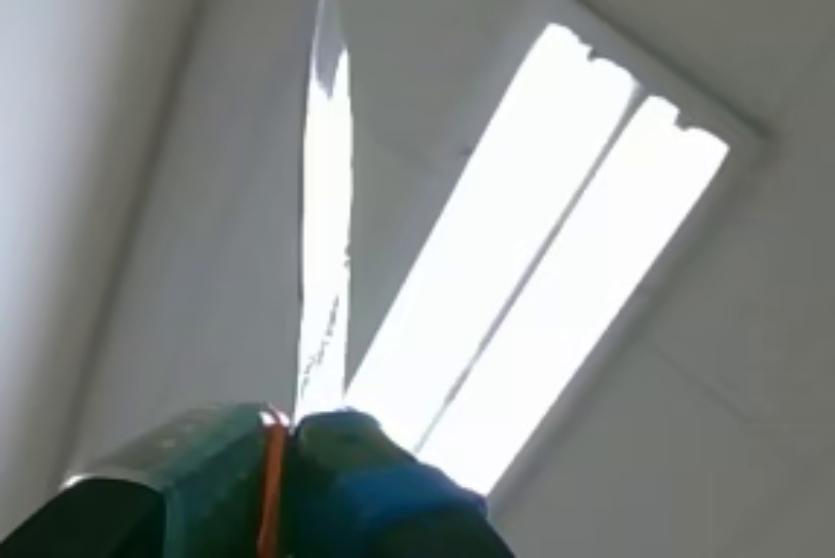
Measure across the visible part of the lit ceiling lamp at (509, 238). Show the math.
Physical size ≈ 27.5 cm
Opposite edges: (450, 196), (619, 316)
Size in the image = √((619 - 450)² + (316 - 196)²) = 207 px
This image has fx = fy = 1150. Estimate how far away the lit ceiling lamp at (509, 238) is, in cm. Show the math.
Depth = focal length × physical size / size in the image = 1150 × 27.5 / 207 = 152.8 cm
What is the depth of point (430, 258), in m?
1.59
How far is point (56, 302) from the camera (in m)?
1.76
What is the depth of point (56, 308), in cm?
177.6
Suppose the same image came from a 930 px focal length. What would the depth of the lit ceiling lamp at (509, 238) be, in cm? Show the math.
Depth = focal length × physical size / size in the image = 930 × 27.5 / 207 = 123.6 cm
